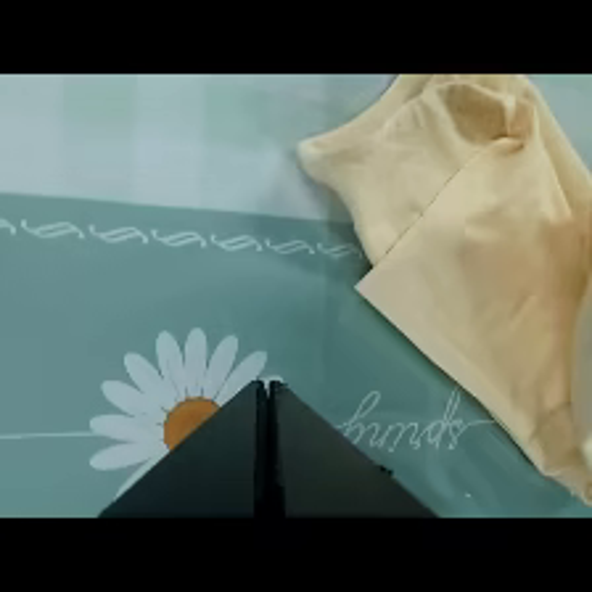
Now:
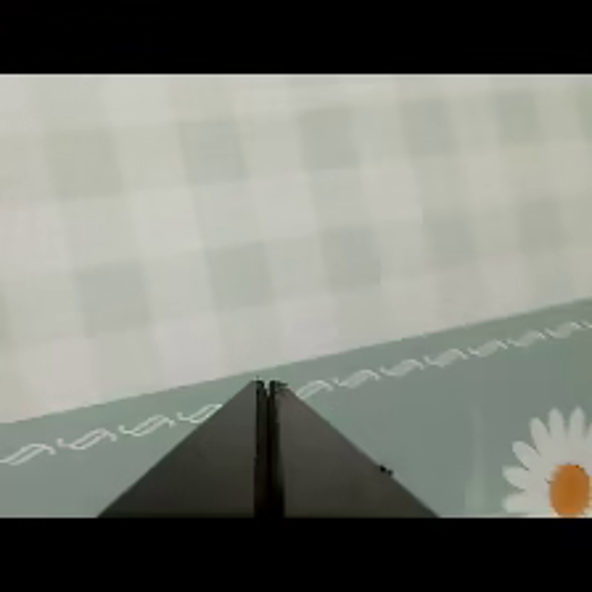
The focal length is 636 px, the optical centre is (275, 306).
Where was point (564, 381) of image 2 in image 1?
out of view
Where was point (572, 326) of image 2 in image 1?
out of view
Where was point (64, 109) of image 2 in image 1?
out of view
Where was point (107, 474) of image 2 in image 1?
[186, 270]
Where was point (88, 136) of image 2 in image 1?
out of view
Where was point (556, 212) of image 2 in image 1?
out of view
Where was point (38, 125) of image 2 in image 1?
out of view
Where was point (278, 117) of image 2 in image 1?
out of view
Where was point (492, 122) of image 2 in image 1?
out of view
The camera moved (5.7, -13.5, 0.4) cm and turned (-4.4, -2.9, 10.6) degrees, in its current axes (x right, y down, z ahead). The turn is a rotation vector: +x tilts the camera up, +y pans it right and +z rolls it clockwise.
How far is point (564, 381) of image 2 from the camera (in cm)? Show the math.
In image 1: out of view, so can't triangulate
Depth by eye ≈ 45.7 cm
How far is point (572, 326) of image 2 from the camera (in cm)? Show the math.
In image 1: out of view, so can't triangulate
Depth by eye ≈ 46.1 cm
